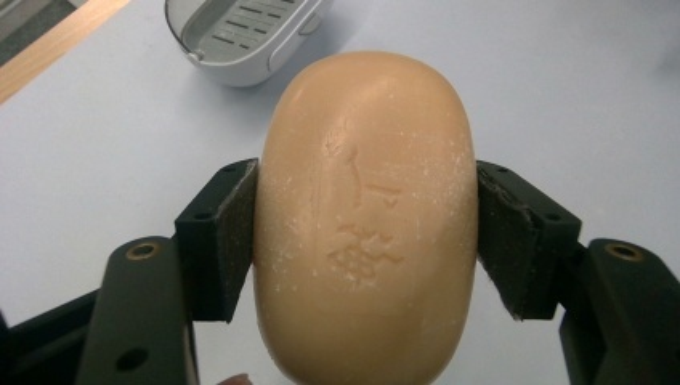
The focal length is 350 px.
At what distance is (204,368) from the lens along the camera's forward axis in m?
0.21

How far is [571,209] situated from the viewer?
231mm

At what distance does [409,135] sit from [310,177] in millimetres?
27

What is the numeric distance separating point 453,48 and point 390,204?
0.24 meters

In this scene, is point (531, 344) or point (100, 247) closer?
point (531, 344)

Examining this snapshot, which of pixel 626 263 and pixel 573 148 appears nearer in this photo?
pixel 626 263

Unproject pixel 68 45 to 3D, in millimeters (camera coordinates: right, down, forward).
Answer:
(-258, -140, 328)

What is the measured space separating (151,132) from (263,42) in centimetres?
11.3

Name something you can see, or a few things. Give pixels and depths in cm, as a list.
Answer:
- tan soap bar [364, 217]: 8.1 cm

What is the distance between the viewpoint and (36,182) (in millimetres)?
259

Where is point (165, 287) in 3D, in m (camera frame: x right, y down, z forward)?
(-0.031, 0.017, 0.062)

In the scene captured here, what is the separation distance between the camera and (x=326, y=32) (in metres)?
0.29

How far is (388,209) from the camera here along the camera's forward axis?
8.2cm

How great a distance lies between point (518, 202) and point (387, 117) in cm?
3.7

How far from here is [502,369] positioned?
0.659 feet

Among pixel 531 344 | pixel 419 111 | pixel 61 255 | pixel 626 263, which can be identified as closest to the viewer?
pixel 626 263

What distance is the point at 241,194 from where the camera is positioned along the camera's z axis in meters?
0.09

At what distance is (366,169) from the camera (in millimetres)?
84
